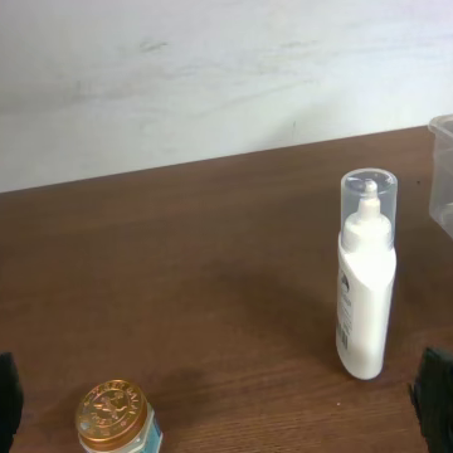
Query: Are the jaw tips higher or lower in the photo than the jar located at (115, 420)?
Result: Higher
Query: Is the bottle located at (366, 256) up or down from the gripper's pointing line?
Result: Down
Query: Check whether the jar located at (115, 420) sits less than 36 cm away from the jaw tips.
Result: Yes
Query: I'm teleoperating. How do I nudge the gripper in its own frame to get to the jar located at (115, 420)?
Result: 5.6 cm to the left, 11.7 cm down, 7.9 cm forward
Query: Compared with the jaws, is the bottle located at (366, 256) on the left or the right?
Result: right
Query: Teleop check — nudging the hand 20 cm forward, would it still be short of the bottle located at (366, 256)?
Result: No
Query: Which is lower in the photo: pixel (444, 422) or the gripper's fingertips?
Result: Pixel (444, 422)
